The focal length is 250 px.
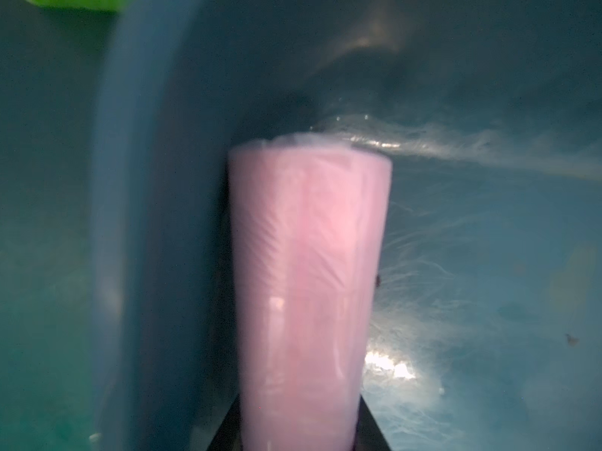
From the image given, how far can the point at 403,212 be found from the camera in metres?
0.100

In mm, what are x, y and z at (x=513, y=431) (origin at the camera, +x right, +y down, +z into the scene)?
(102, 93, 119)

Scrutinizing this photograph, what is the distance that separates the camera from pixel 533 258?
0.348ft

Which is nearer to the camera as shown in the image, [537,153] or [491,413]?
[537,153]

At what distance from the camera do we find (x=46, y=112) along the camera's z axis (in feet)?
0.312

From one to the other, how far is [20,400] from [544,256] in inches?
9.37

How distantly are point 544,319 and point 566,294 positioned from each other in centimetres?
1.3

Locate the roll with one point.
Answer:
(307, 292)

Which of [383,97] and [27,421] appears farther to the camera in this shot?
[27,421]

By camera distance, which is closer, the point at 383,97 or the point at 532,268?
the point at 383,97

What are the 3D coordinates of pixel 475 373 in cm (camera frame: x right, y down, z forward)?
(7.9, 6.3, 11.4)

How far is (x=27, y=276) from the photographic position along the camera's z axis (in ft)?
0.332

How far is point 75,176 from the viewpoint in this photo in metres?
0.098

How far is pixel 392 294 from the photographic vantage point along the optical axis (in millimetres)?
106

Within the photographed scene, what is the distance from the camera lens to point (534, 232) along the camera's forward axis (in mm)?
104

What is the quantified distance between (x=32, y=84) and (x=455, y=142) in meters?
0.155

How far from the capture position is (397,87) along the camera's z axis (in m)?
0.081

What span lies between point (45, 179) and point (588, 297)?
22.9 centimetres
